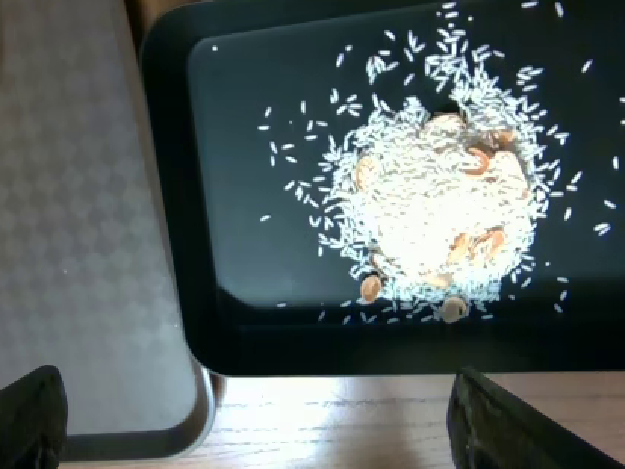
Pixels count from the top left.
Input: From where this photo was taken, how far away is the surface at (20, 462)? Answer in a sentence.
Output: The distance from the camera to the surface at (20, 462) is 0.079 meters.
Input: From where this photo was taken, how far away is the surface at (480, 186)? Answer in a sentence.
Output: The distance from the camera to the surface at (480, 186) is 0.255 meters.
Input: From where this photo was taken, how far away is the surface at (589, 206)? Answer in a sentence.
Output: The distance from the camera to the surface at (589, 206) is 0.265 meters.
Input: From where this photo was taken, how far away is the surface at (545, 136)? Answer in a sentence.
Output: The distance from the camera to the surface at (545, 136) is 0.256 meters.
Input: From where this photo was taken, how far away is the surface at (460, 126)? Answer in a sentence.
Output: The distance from the camera to the surface at (460, 126) is 0.254 meters.
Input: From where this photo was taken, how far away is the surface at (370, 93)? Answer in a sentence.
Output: The distance from the camera to the surface at (370, 93) is 0.256 meters.
